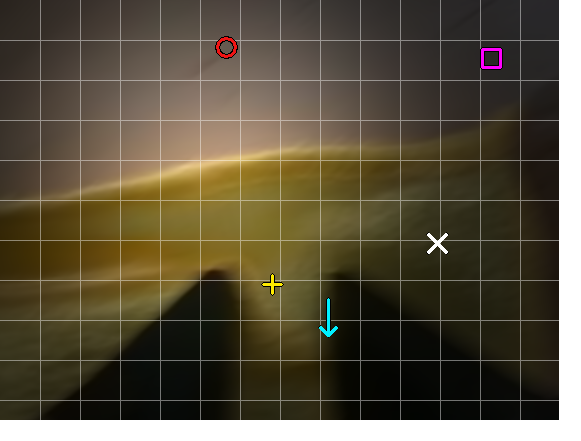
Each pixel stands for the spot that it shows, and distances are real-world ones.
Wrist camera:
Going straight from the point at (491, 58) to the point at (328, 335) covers fifty-one millimetres.
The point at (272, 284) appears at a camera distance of one hundred twelve millimetres.
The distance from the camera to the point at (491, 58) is one hundred twelve millimetres.
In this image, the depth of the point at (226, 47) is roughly one hundred twelve millimetres.
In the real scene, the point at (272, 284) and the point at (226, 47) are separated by thirty-nine millimetres, point to point.
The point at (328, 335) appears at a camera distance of one hundred one millimetres.
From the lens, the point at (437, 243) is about one hundred six millimetres away.
